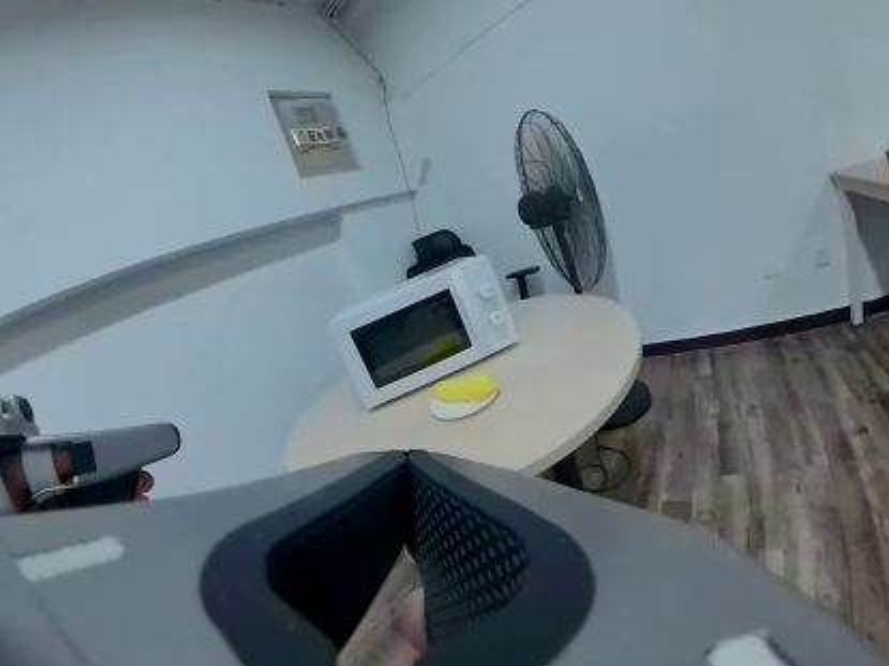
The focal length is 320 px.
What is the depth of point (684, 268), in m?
1.39
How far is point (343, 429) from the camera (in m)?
0.78
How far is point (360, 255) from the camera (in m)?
1.87
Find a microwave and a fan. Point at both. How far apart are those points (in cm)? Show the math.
Microwave: at (442, 322), depth ≈ 80.5 cm
Fan: at (562, 206), depth ≈ 124.7 cm
Difference in the image plane ≈ 70.6 cm
Depth difference = 124.7 - 80.5 = 44.2 cm
Distance = sqrt(difference in the image plane^2 + depth difference^2) = sqrt(70.6^2 + 44.2^2) = 83.3 cm
